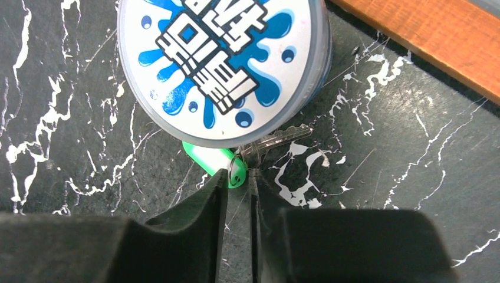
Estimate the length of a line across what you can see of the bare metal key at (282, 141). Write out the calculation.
Actual size: about 4.5 cm
Edges: (242, 159), (312, 129)
Size in pixels = sqrt((312 - 242)^2 + (159 - 129)^2) = 76 px
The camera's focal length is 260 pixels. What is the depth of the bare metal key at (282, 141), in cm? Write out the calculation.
Distance = focal length * actual size / size in pixels = 260 * 4.5 / 76 = 15.4 cm
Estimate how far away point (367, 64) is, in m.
0.122
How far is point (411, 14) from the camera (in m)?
0.091
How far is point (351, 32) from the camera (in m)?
0.120
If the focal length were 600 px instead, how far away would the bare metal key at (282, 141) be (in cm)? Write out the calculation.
Distance = focal length * actual size / size in pixels = 600 * 4.5 / 76 = 35.5 cm
